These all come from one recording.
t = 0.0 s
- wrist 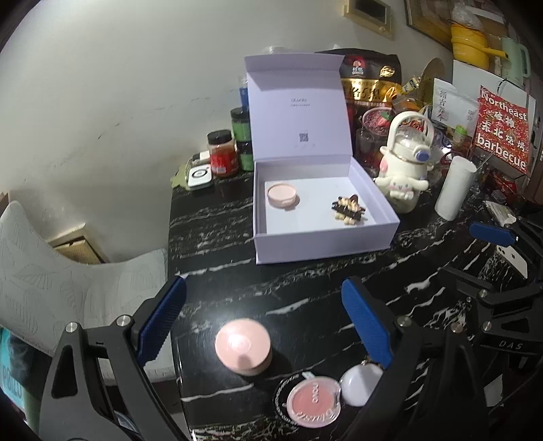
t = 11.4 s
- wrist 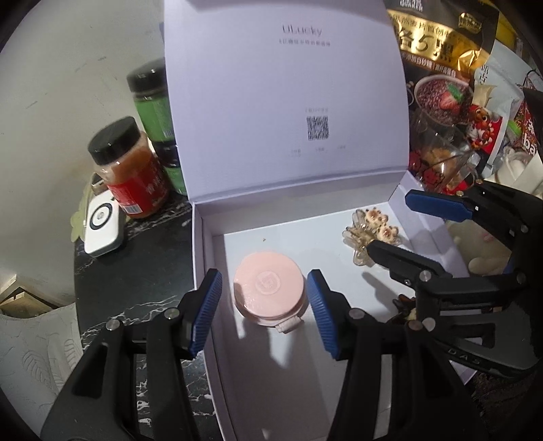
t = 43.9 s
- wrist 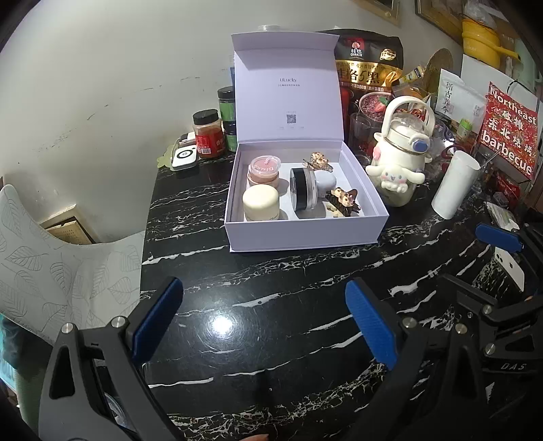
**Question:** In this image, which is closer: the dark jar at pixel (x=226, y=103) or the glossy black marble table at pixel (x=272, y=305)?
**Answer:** The glossy black marble table.

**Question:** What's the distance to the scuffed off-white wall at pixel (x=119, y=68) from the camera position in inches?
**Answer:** 13.6 inches.

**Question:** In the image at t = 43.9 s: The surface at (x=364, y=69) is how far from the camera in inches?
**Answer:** 13.5 inches.

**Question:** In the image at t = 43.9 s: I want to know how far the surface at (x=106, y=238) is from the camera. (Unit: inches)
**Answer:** 27.5 inches.

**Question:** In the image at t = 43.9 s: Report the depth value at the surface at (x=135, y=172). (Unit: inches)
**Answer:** 22.5 inches.

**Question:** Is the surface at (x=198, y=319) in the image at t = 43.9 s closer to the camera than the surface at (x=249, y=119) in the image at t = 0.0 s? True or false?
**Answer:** True.

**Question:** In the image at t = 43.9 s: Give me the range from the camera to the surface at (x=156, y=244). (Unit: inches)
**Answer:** 12.2 inches.

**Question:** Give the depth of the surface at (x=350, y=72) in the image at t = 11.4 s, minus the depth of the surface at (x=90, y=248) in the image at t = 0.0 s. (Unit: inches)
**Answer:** -19.1 inches.

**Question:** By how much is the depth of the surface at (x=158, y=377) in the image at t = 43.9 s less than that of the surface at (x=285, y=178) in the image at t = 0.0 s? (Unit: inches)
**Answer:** 11.8 inches.

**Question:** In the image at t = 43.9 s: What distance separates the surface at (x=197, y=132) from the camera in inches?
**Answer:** 17.0 inches.

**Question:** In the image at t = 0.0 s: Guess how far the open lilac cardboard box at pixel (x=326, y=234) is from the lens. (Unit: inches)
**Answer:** 10.9 inches.

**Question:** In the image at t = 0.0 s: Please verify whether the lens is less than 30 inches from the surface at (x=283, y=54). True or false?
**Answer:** True.

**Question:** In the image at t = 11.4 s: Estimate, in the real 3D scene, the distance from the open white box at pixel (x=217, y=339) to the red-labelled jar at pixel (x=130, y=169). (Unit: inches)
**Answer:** 6.9 inches.

